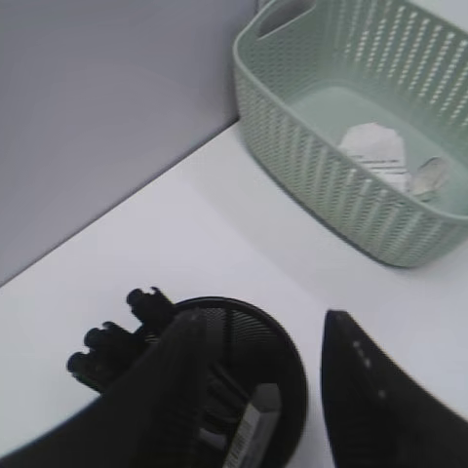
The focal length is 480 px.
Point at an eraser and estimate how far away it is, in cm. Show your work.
Position in the image: (253, 429)
Endpoints: (240, 422), (272, 435)
Size in the image = sqrt((272 - 240)**2 + (435 - 422)**2) = 35 px
Physical size ~ 1.4 cm
Depth = focal length * physical size / size in the image = 480 * 1.4 / 35 = 19.2 cm
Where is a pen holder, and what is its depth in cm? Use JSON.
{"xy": [278, 341], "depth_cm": 20.8}
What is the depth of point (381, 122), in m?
0.421
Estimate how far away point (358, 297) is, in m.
0.326
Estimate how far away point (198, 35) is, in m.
0.322
